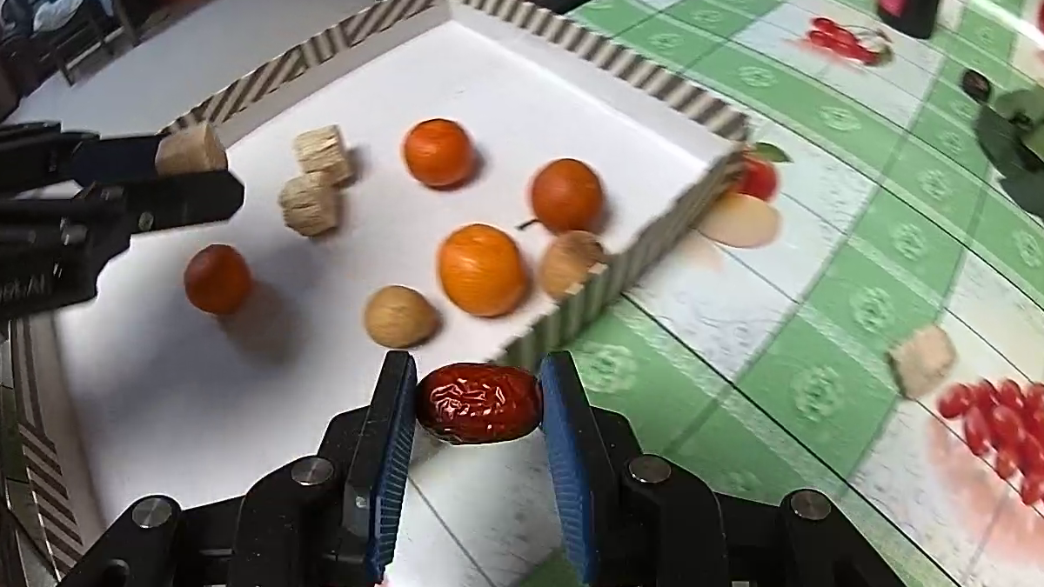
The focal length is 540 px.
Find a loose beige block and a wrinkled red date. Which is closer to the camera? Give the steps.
Loose beige block: pixel (920, 357), depth ≈ 13.3 cm
Wrinkled red date: pixel (479, 402), depth ≈ 11.2 cm
Compare the depths: 11.2 < 13.3
Closer: wrinkled red date
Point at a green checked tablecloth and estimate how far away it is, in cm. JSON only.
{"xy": [812, 223], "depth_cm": 20.4}
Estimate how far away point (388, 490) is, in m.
0.08
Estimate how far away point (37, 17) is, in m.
2.43
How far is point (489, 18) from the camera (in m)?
0.31
